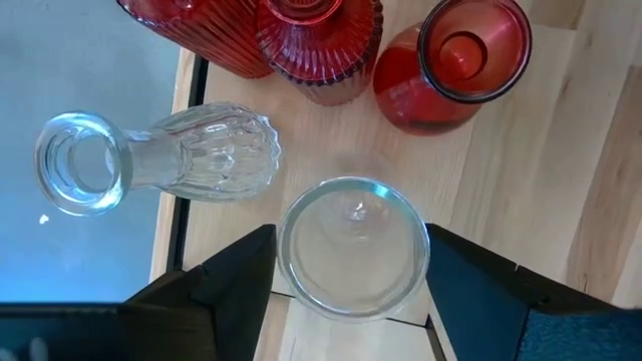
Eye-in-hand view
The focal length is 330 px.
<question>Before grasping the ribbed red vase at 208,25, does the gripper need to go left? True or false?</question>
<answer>true</answer>
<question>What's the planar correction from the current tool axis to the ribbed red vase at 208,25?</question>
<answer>0.059 m to the left; 0.072 m up</answer>
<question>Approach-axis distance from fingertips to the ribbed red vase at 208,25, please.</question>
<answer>0.055 m</answer>
